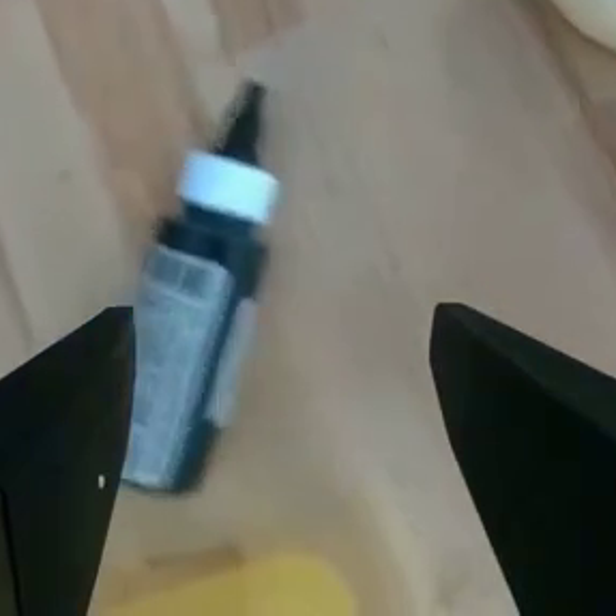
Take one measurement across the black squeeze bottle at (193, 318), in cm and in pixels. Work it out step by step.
True size ≈ 10.7 cm
Edge pixels: (162, 489), (232, 112)
Size in the image = √((232 − 162)² + (489 − 112)²) = 383 px
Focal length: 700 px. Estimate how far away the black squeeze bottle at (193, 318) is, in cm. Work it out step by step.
Distance from the camera = focal length × true size ÷ size in the image = 700 × 10.7 ÷ 383 = 19.6 cm
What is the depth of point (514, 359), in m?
0.084
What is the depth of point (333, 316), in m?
0.213
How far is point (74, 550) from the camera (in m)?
0.076
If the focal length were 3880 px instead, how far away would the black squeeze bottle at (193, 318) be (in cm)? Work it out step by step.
Distance from the camera = focal length × true size ÷ size in the image = 3880 × 10.7 ÷ 383 = 108.4 cm
